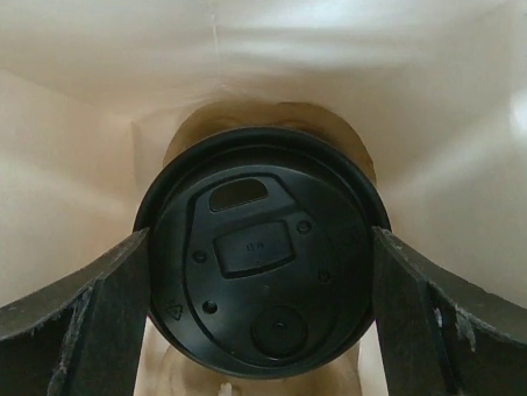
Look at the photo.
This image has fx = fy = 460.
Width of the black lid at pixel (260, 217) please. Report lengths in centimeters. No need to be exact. 7 cm.
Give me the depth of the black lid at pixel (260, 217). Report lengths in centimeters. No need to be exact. 14 cm.
